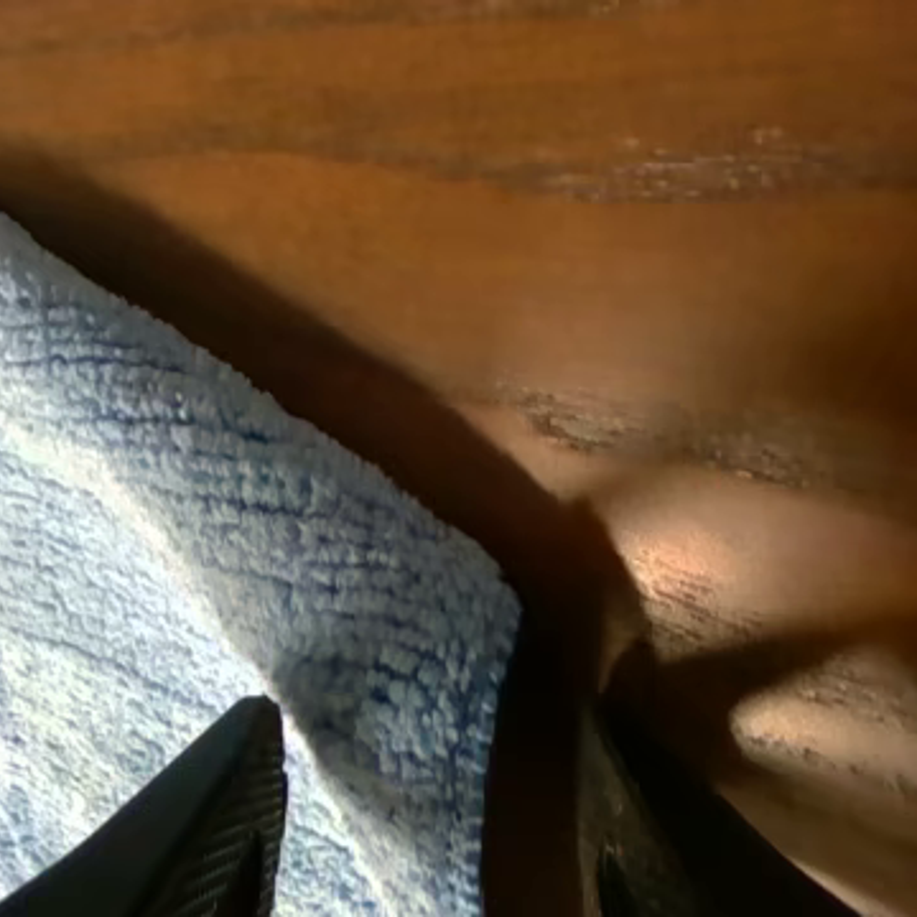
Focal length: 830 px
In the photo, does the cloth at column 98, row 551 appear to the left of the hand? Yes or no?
yes
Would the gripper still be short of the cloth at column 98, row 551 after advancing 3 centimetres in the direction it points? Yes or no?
yes
